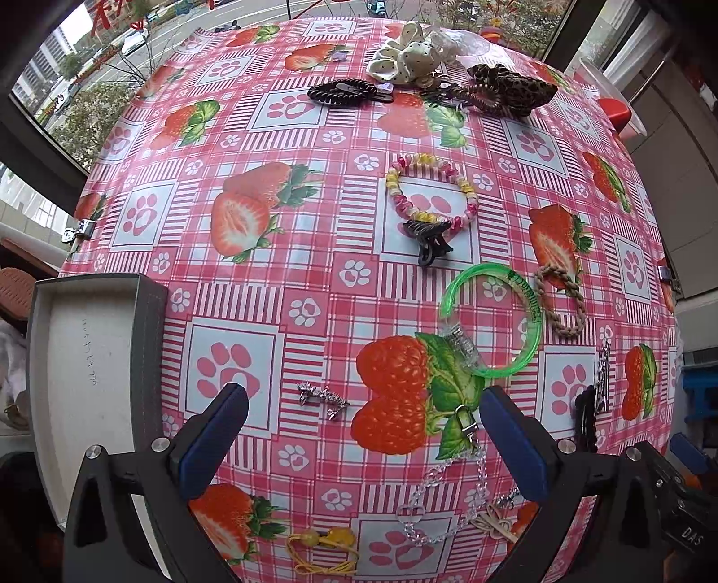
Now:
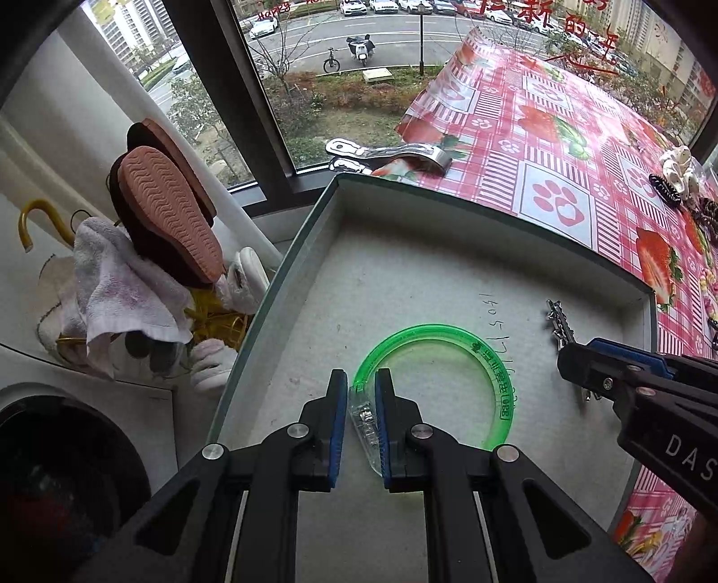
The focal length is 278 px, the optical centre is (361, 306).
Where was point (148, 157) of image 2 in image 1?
[5, 275]
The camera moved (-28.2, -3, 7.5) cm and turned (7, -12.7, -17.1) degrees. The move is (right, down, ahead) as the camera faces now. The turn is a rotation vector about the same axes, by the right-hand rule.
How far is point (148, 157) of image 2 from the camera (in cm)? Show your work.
In image 1: (5, 275)
Lens distortion: too large to triangulate
Depth by eye ≈ 20.6 cm
